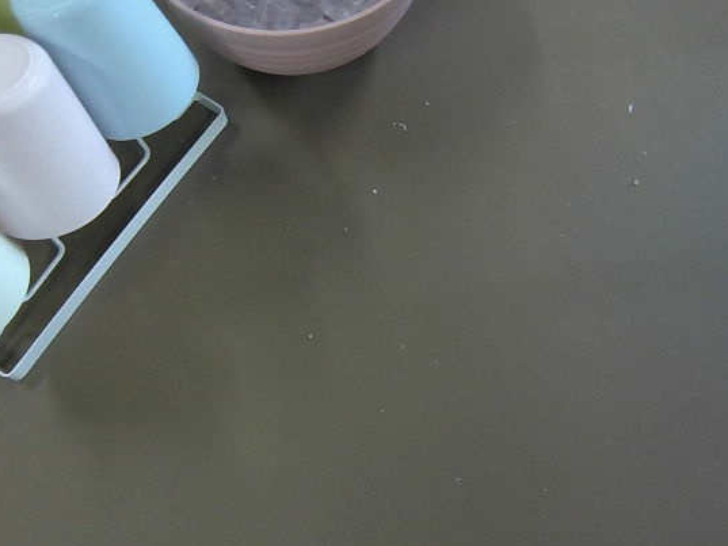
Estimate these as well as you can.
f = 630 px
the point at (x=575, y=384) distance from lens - 39.7 cm
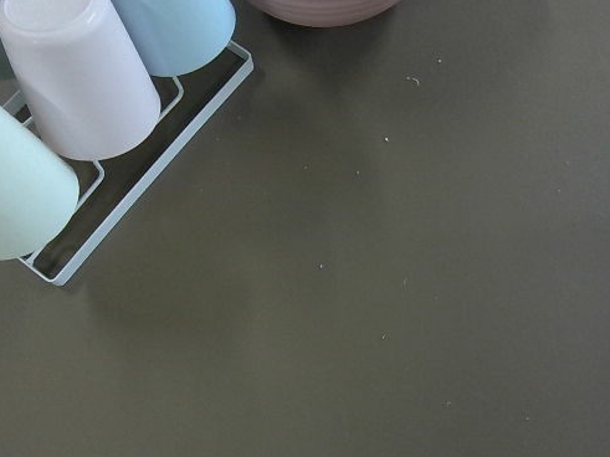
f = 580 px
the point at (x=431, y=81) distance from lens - 45.5 cm
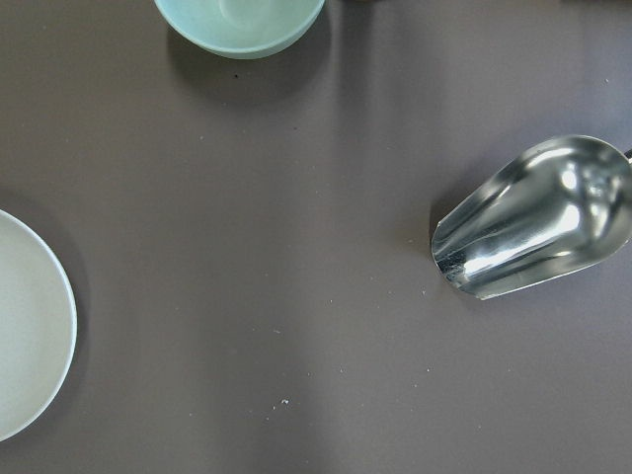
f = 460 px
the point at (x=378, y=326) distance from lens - 37.0 cm
